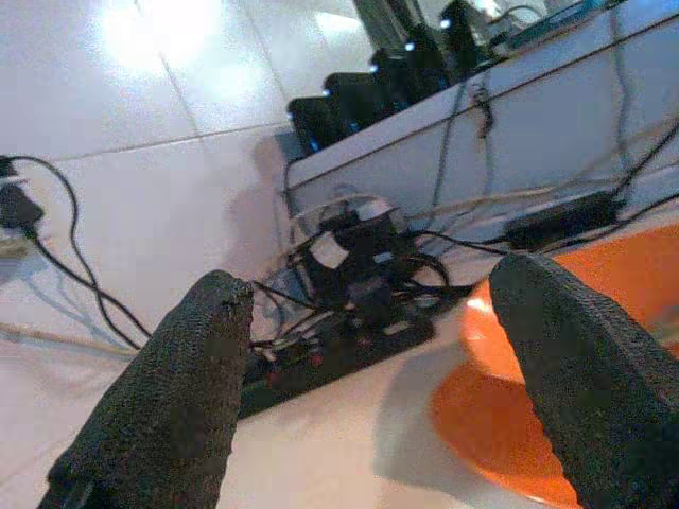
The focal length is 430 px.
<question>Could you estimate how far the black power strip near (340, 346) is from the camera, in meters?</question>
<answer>roughly 0.438 meters</answer>
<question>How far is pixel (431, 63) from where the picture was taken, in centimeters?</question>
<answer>roughly 63.0 centimeters</answer>
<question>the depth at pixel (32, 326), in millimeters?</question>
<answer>roughly 425 millimeters</answer>
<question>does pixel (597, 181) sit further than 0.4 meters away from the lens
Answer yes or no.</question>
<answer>yes</answer>
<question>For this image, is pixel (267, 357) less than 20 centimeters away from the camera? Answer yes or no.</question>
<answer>no</answer>
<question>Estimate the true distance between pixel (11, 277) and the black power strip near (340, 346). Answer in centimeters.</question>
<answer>roughly 33.3 centimeters</answer>
